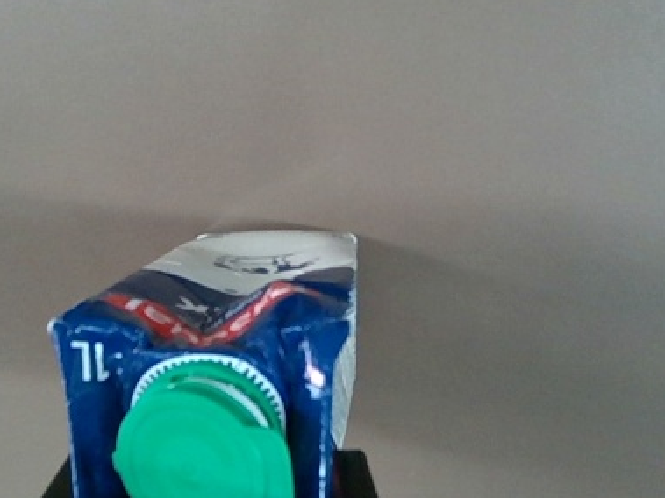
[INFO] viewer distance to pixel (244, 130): 30.2cm
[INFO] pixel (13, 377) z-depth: 32.9cm
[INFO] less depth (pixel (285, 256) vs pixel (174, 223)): pixel (285, 256)
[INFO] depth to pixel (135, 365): 11.7cm
